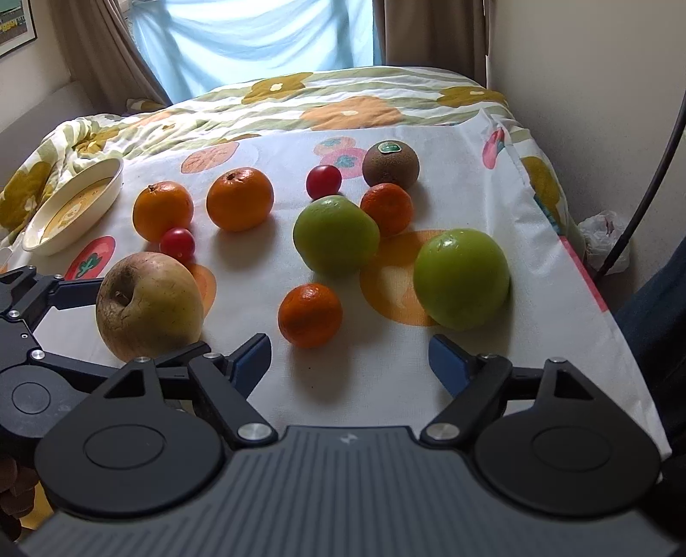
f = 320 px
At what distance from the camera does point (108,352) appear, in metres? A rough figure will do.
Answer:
I'd say 0.19 metres.
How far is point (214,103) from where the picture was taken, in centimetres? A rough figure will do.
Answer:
112 centimetres or so.
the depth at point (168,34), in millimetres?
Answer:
It's about 1192 millimetres away.
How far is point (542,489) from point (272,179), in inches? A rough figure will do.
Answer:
The distance is about 13 inches.
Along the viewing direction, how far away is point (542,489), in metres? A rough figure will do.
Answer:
0.04 metres.
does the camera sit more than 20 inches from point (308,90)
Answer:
Yes
